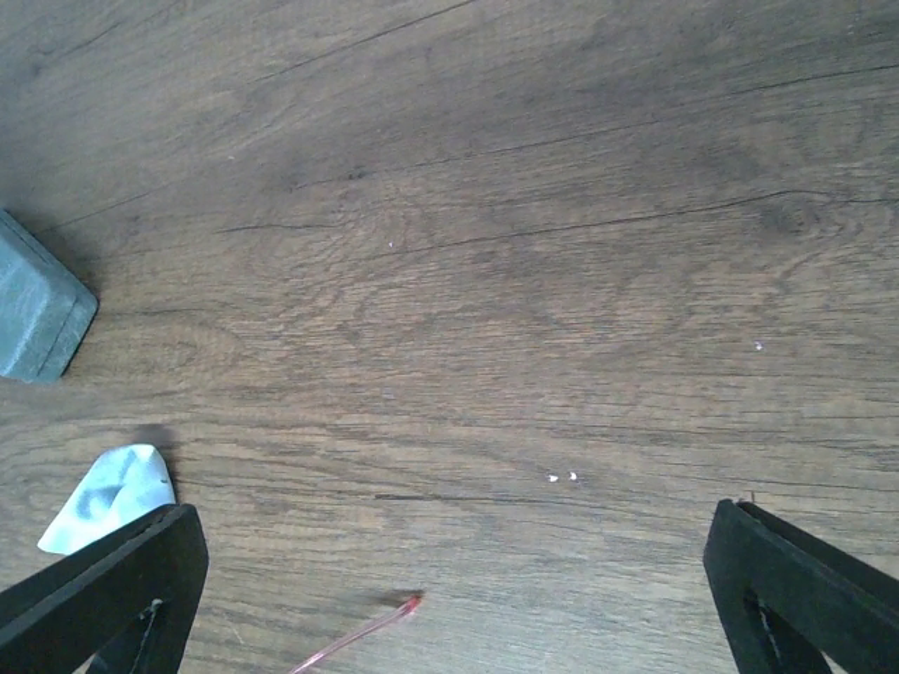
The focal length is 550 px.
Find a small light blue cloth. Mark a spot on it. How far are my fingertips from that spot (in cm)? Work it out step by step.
Where the fingertips would meet: at (455, 534), depth: about 9.5 cm
Small light blue cloth: at (127, 483), depth: about 28.9 cm
Forward = object depth - fingertip depth = 28.9 - 9.5 = 19.4 cm
Right of the fingertips: about -17.2 cm
Down from the fingertips: about 4.4 cm
Distance = sqrt(forward^2 + right^2 + down^2) = sqrt(19.4^2 + (-17.2)^2 + 4.4^2) = 26.3 cm
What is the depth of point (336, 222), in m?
0.278
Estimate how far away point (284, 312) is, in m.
0.285
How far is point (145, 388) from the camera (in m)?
0.323
